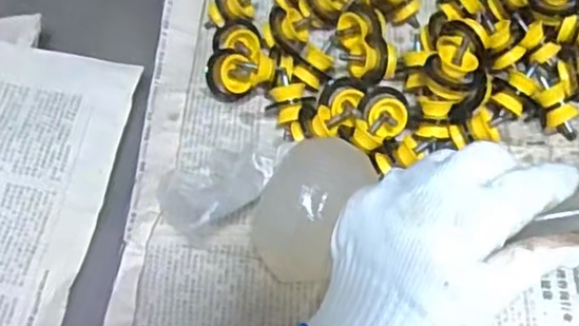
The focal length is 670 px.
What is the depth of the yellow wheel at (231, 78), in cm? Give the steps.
Edge pixels: (231, 49), (231, 102)
Physical size ~ 3.5 cm
Size in pixels = 102 - 49 = 53 px
Depth = focal length * physical size / size in pixels = 670 * 3.5 / 53 = 44.2 cm
